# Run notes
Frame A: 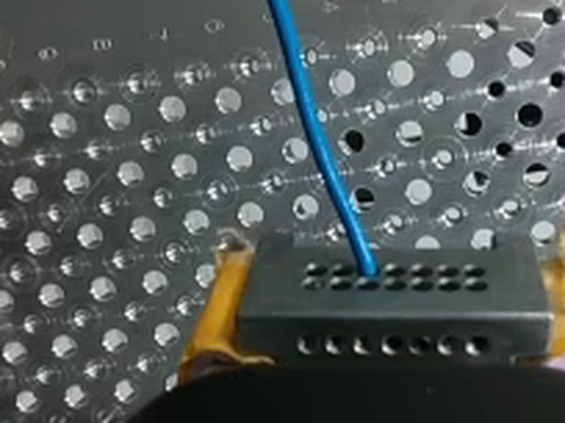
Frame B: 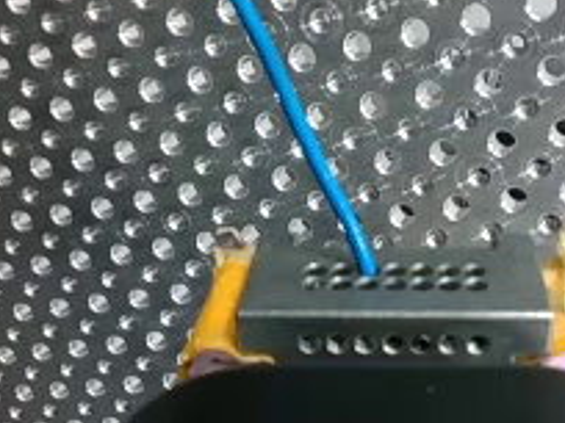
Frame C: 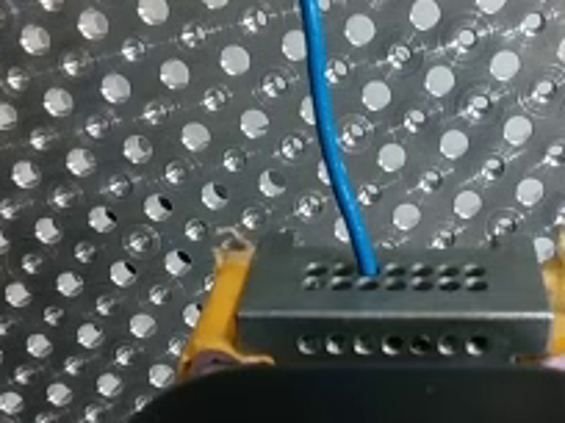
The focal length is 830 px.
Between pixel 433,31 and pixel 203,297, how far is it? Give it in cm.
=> 11.9 cm
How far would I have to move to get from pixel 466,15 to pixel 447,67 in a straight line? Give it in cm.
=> 1.6 cm
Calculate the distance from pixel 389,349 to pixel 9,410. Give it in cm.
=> 25.0 cm
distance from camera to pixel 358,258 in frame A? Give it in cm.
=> 12.0 cm
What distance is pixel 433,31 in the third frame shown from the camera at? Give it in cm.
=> 24.6 cm
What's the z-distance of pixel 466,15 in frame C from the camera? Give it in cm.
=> 24.2 cm
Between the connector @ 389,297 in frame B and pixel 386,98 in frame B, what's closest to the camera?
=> the connector @ 389,297 in frame B
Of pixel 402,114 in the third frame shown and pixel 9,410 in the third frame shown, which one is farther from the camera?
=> pixel 9,410 in the third frame shown
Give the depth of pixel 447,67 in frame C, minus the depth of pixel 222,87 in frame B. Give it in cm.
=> -4.8 cm
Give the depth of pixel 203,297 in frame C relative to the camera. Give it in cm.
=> 29.1 cm
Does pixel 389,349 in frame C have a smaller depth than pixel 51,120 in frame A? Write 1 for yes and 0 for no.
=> 1
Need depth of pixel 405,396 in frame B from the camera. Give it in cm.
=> 8.2 cm
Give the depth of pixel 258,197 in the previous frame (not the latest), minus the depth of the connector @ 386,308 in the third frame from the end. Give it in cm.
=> 19.8 cm
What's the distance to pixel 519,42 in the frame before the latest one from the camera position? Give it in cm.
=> 25.2 cm
